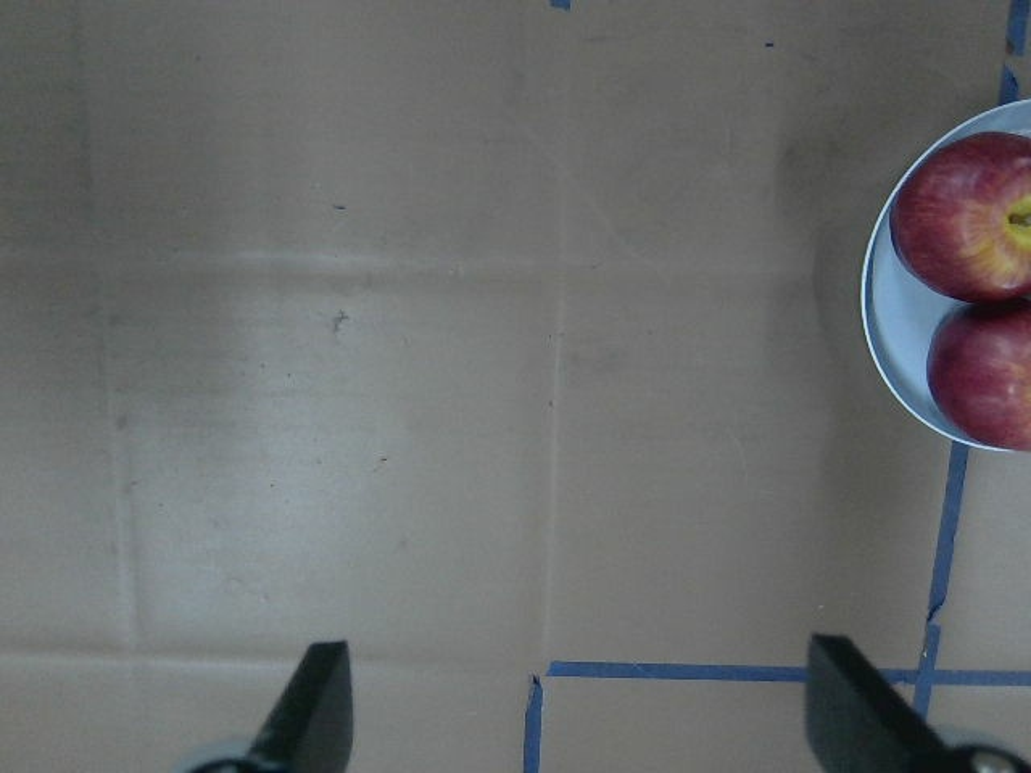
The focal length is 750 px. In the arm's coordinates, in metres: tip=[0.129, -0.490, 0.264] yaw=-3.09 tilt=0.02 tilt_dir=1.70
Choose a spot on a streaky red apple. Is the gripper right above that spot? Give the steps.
Streaky red apple: at (960, 210)
Where the gripper would land: (543, 434)
Offset right in the picture ~ 0.184 m
Offset up in the picture ~ 0.109 m
Picture right, in the arm's axes = (cos(yaw), sin(yaw)) = (cos(-3.09), sin(-3.09)) = (-0.999, -0.052)
Picture up, in the arm's axes = (-sin(yaw), cos(yaw)) = (0.052, -0.999)
Move = offset right * picture right + offset up * picture up = 0.184 * (-0.999, -0.052) + 0.109 * (0.052, -0.999) = (-0.178, -0.118) m
New position = tip + move = (0.129, -0.490) + (-0.178, -0.118) = (-0.049, -0.608) m
Distance to move = sqrt((-0.178)**2 + (-0.118)**2) = 0.214 m
Lined up (within 0.02 m)? 0.214 >= 0.02, so no
